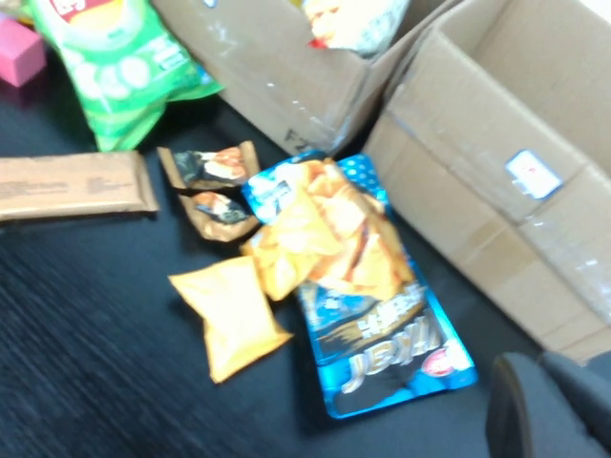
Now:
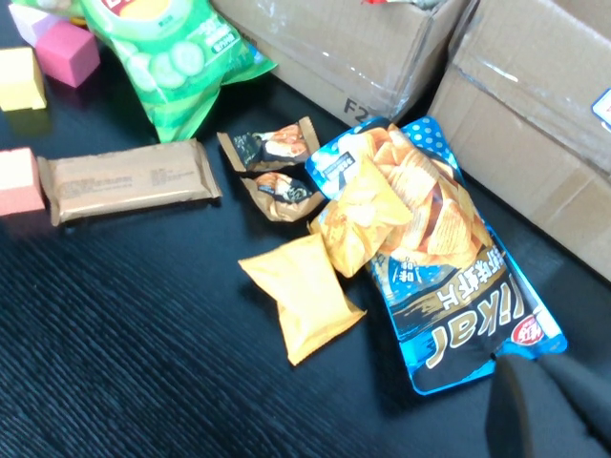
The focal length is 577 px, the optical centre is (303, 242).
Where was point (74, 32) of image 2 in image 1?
[21, 33]
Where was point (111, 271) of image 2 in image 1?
[37, 277]
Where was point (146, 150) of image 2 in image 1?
[85, 157]
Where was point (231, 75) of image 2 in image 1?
[177, 93]
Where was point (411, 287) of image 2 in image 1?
[335, 315]
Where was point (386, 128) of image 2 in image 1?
[322, 161]
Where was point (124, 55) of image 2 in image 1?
[70, 63]
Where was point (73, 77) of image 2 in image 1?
[15, 77]
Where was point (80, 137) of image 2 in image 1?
[17, 138]
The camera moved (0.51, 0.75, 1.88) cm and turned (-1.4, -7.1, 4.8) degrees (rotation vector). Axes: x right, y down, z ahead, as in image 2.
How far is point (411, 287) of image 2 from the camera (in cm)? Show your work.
Same point in image 1: (335, 315)
Lens distortion: small
With the camera's turn undone = (335, 315) rotated by (1.4, 7.1, -4.8) degrees = (413, 296)
Parallax in y = 296 - 287 = 9 px, too small to triangulate
Depth ~ 44.8 cm
